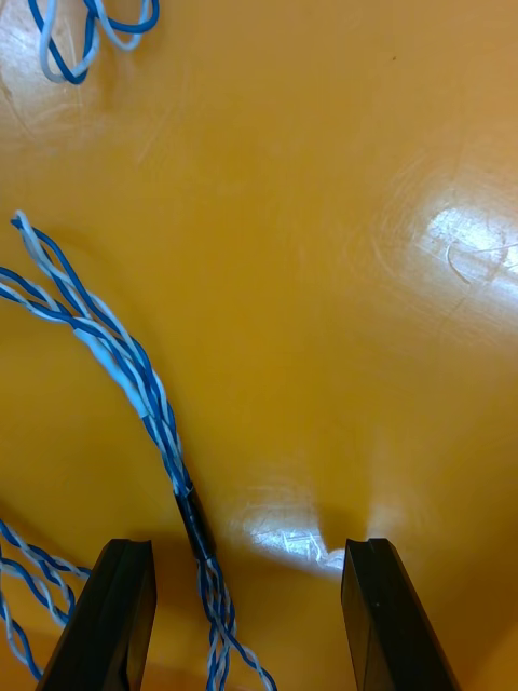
point (x=474, y=495) depth estimate: 0.11 m
point (x=105, y=220) depth (from camera): 0.08 m
point (x=407, y=588) camera distance: 0.08 m
point (x=18, y=203) camera distance: 0.08 m
